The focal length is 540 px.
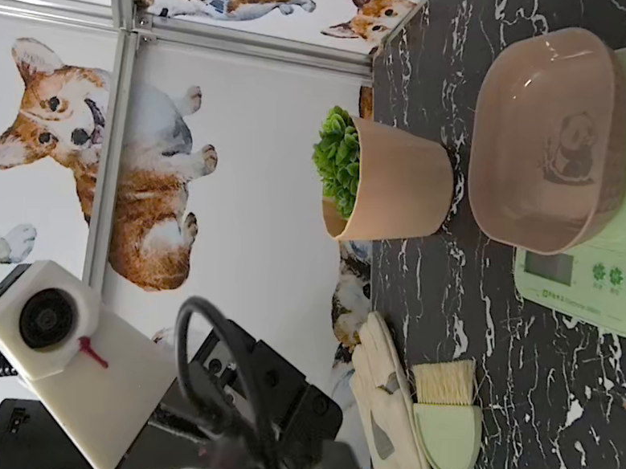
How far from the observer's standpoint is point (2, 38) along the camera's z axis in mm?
800

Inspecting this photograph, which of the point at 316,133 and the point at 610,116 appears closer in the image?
the point at 610,116

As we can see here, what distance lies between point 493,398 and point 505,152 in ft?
0.74

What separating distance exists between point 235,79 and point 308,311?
381 mm

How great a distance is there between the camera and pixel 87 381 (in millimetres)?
211

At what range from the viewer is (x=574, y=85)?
0.40 metres

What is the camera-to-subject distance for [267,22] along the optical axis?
84.6 centimetres

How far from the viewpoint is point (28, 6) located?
2.616ft

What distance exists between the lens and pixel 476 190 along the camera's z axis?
46.2 cm

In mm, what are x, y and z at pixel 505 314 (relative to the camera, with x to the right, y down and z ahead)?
(179, 67, 532)

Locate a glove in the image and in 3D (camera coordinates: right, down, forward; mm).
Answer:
[382, 422], at (87, 219, 732)

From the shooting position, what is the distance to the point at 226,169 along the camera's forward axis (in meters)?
0.87

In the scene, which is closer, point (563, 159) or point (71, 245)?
point (563, 159)

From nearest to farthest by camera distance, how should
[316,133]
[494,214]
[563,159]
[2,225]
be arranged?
[563,159]
[494,214]
[2,225]
[316,133]

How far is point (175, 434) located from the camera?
0.19m

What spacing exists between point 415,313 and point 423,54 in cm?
32.3

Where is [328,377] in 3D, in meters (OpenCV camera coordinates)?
(0.020, 0.202, 0.877)

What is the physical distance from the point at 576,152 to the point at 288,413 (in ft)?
0.95

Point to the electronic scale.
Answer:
(599, 247)
